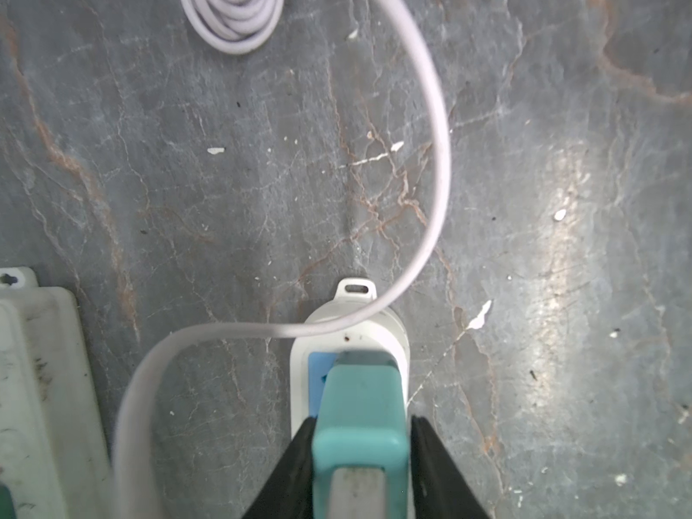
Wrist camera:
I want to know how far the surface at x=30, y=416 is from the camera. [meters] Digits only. 0.160
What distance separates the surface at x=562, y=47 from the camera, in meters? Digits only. 0.113
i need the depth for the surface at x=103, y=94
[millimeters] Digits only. 158
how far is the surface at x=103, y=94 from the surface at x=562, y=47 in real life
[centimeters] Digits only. 21.6
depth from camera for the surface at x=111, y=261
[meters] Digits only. 0.172
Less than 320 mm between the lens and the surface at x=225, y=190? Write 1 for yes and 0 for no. 1
